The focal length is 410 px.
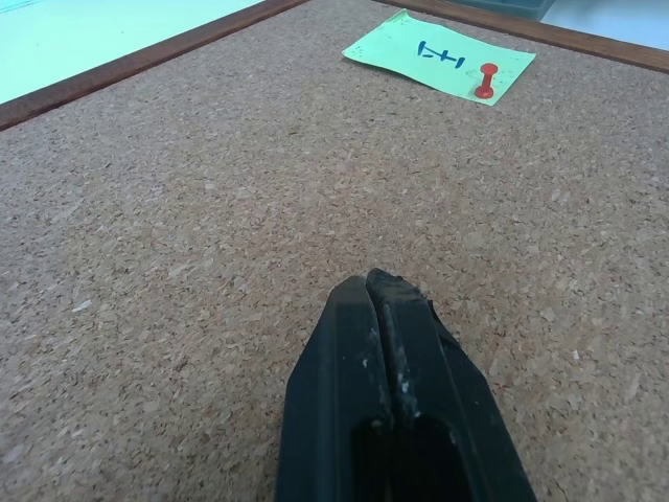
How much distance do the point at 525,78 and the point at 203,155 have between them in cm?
13.7

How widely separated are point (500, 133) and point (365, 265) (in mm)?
80

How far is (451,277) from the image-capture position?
0.108 m

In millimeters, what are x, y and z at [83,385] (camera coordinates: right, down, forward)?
(-57, 30, 91)

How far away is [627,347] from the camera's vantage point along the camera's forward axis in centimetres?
9.3

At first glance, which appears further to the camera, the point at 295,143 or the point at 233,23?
the point at 233,23

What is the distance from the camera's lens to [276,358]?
9.4 centimetres

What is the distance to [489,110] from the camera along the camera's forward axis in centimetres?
15.8

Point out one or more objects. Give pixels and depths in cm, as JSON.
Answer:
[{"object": "green note", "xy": [419, 48], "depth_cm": 19.2}, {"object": "red pin", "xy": [485, 82], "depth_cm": 16.6}, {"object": "corkboard", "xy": [209, 208], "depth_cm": 12.7}]

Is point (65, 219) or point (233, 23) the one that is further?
point (233, 23)

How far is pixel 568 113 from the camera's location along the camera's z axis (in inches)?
6.14

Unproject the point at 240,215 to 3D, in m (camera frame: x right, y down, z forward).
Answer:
(-0.028, -0.011, 0.124)

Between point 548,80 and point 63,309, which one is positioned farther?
point 548,80

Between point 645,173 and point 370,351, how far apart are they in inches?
4.86

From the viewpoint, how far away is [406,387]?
0.199 feet

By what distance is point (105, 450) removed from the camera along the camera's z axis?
3.25 inches

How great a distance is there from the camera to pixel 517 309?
101 mm

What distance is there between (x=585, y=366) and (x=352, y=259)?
0.061 meters
